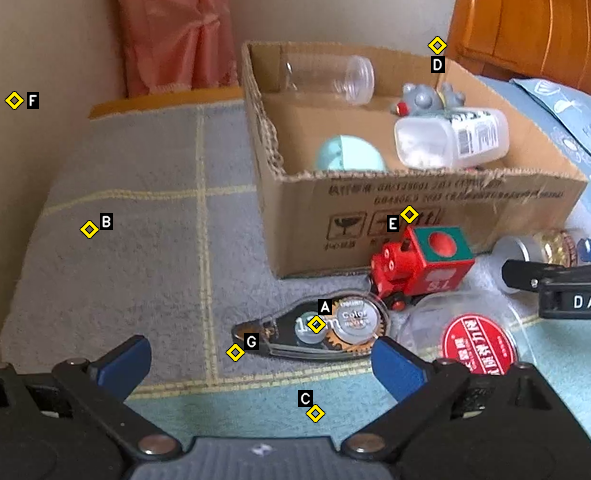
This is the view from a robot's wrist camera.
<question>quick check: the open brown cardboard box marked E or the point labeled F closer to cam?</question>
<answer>The closer one is the open brown cardboard box marked E.</answer>
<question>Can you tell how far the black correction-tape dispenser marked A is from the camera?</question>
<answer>Close to 185 mm.</answer>
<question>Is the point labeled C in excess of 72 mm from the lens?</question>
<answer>Yes.</answer>
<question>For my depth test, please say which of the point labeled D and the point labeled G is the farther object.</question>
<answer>I think the point labeled D.</answer>
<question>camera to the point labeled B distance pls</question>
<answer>The point labeled B sits about 218 mm away.</answer>
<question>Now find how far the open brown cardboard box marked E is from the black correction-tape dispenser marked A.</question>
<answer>The distance is about 77 mm.</answer>
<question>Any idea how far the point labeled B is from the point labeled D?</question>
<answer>That's roughly 1182 mm.</answer>
